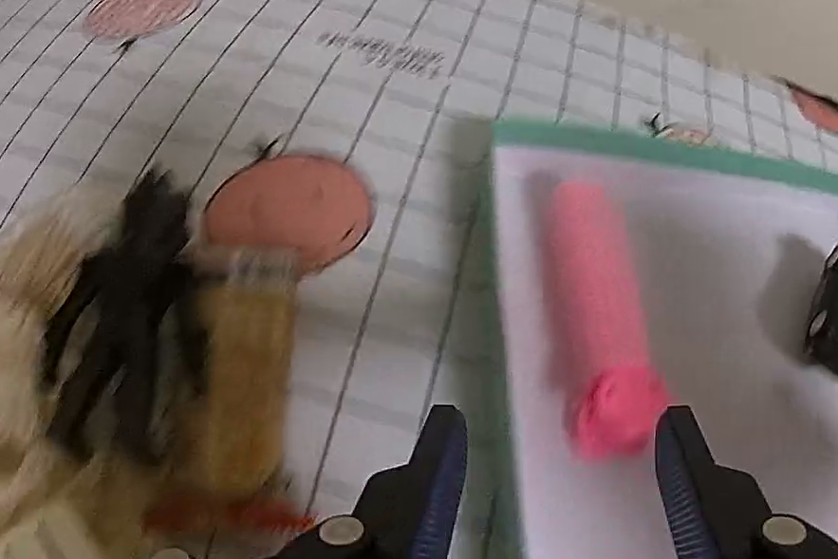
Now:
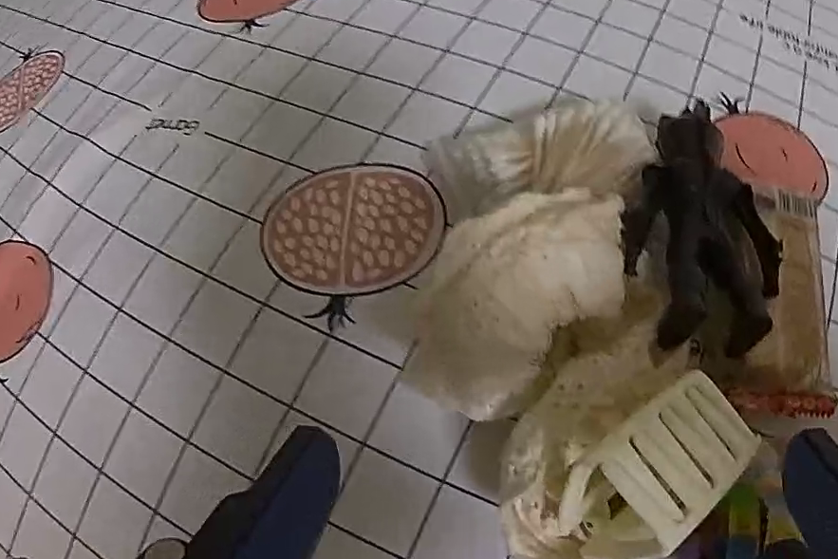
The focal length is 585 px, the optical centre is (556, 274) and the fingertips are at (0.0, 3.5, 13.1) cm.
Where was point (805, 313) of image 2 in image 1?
[251, 411]
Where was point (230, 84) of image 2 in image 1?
out of view
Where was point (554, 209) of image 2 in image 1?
out of view
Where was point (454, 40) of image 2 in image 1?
[16, 134]
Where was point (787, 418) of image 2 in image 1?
[251, 533]
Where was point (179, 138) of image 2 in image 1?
out of view
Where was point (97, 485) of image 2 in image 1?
out of view
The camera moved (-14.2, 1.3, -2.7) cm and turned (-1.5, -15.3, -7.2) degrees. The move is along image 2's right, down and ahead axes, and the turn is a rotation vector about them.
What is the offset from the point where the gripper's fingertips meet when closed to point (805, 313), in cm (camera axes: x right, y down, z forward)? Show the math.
Same point in image 1: (251, 411)
Lens distortion: too large to triangulate
Estimated depth ≈ 19.8 cm
Right of the camera ≈ 9.0 cm
Down from the camera ≈ 1.4 cm
From the fingertips = (right, down, depth) − fingertips = (9.0, 1.4, 19.8) − (0.0, 3.5, 13.1) = (9.0, -2.1, 6.7) cm
Between the fingers? no
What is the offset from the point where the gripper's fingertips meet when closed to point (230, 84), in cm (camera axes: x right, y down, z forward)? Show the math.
Same point in image 1: out of view, so can't triangulate
Estimated depth ≈ 24.0 cm
Right of the camera ≈ -15.8 cm
Down from the camera ≈ -9.2 cm
From the fingertips = (right, down, depth) − fingertips = (-15.8, -9.2, 24.0) − (0.0, 3.5, 13.1) = (-15.8, -12.7, 10.9) cm
Between the fingers? no
